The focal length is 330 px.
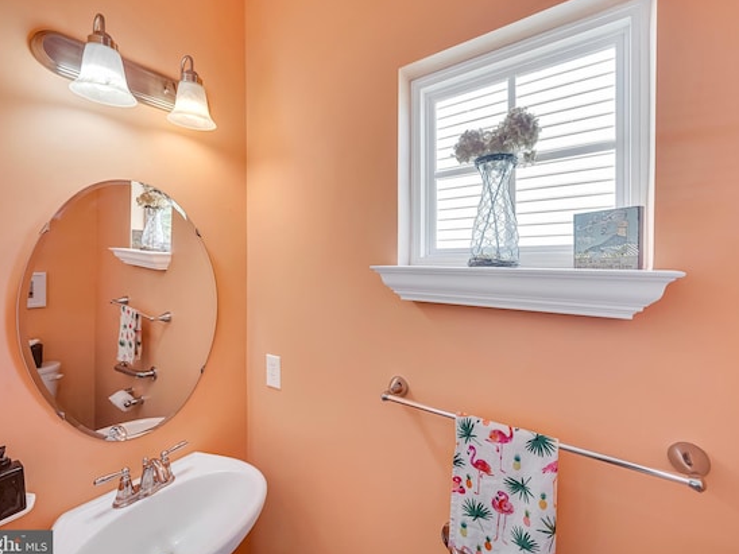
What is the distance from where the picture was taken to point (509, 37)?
2.74ft

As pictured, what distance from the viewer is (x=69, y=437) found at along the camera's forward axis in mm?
1042

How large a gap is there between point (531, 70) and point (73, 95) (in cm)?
128

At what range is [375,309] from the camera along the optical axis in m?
1.06

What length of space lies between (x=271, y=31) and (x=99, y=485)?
5.54 ft

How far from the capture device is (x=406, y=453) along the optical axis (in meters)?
1.01

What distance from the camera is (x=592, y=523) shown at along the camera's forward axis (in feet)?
2.36

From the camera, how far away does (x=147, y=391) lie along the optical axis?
120cm

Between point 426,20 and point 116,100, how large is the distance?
2.94ft

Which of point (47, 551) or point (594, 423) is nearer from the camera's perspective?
point (594, 423)

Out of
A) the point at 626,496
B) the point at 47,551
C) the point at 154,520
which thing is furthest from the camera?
the point at 154,520

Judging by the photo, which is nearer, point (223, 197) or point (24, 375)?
point (24, 375)

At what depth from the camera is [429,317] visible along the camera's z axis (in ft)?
3.11

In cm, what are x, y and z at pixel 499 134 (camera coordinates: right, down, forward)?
(33, -36, 81)

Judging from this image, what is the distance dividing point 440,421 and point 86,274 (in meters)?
1.15

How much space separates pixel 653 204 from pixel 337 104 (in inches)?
37.4

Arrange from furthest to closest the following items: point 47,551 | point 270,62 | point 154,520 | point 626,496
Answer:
point 270,62 > point 154,520 > point 47,551 > point 626,496

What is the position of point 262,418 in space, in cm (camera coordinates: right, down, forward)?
(-44, 59, 144)

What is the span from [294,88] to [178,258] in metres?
0.76

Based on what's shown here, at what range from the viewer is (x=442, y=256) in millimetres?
1001

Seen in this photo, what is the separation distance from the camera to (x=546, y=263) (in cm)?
81

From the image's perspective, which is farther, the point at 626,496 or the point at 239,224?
the point at 239,224

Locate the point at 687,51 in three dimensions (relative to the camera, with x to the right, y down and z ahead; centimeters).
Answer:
(61, -43, 60)
